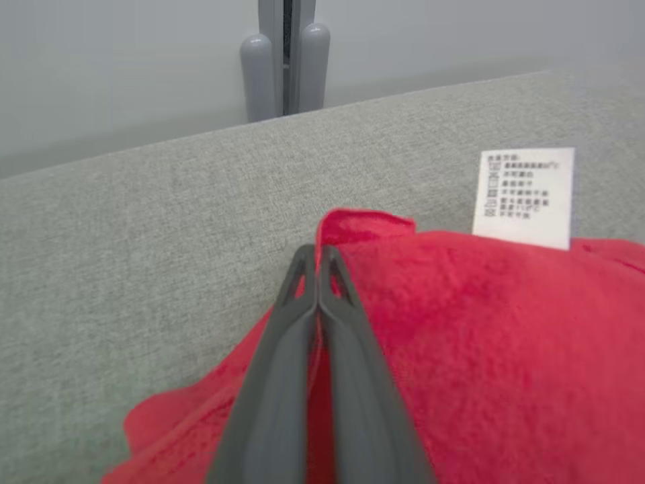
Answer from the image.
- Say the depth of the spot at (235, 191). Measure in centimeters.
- It's about 14.8 centimeters away.
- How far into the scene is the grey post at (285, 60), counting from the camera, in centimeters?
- 40.0 centimeters, roughly.
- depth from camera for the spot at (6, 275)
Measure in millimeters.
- About 128 millimeters from the camera.
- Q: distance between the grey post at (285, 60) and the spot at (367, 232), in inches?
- Straight line: 13.7 inches.
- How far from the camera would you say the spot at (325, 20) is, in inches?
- Somewhere near 15.1 inches.
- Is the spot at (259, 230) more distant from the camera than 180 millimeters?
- No.
